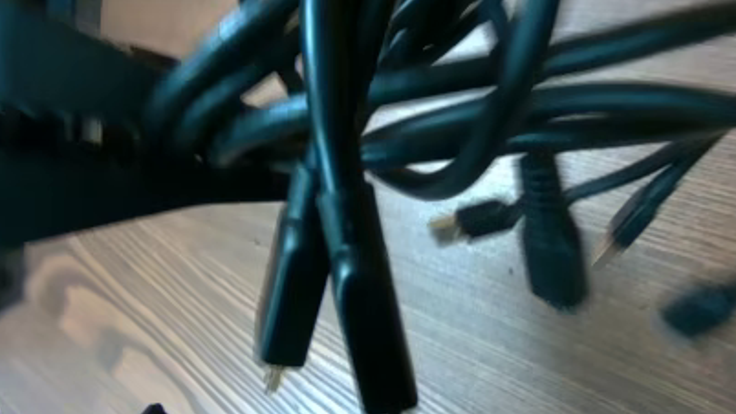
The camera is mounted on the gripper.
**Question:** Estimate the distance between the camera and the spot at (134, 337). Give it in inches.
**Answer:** ~22.0 inches

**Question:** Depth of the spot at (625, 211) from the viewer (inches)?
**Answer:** ~11.8 inches

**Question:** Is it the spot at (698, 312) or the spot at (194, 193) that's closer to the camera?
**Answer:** the spot at (194, 193)

